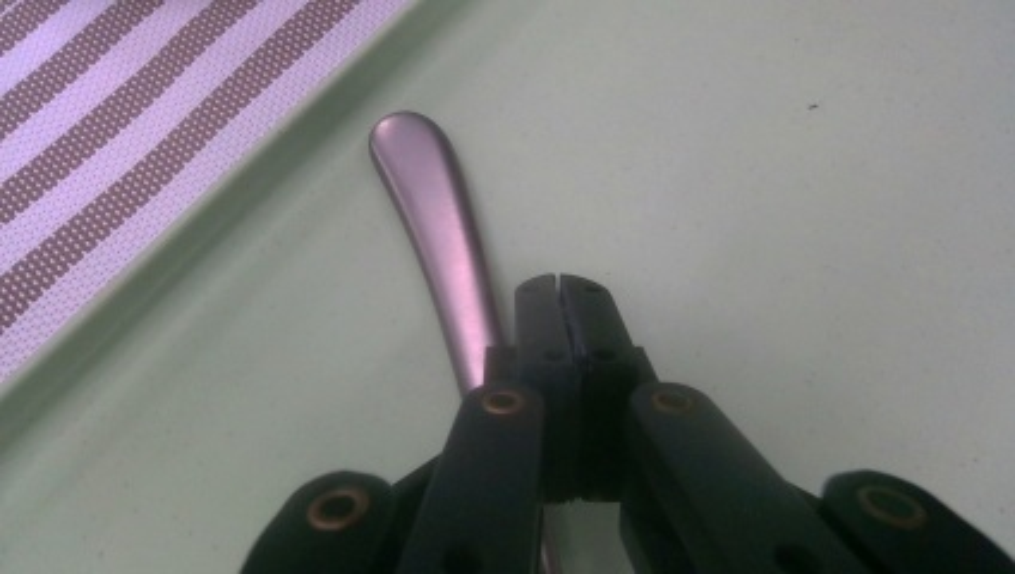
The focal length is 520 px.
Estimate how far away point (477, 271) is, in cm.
11.6
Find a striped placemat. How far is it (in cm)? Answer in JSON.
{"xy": [108, 132], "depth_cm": 13.5}
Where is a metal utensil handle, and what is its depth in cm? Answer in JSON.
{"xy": [434, 228], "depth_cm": 11.9}
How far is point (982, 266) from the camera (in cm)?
11.9
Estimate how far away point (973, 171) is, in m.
0.126
